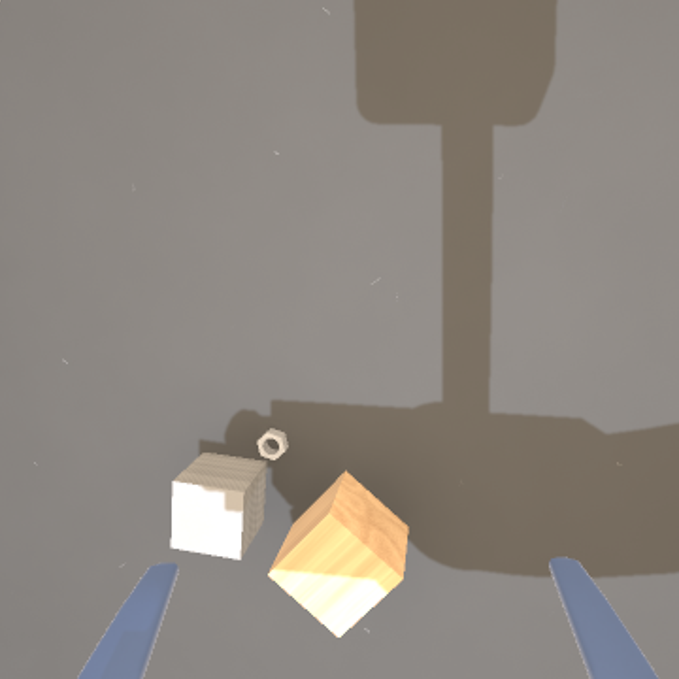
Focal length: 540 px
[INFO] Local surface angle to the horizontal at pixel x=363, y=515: 90°
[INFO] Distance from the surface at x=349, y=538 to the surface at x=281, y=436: 5 cm
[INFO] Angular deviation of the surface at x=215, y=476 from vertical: 0°
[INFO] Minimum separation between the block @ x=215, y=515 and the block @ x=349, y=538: 1 cm
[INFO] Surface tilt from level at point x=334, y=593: 0°
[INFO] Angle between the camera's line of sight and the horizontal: 75°
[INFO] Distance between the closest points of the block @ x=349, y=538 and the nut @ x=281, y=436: 2 cm
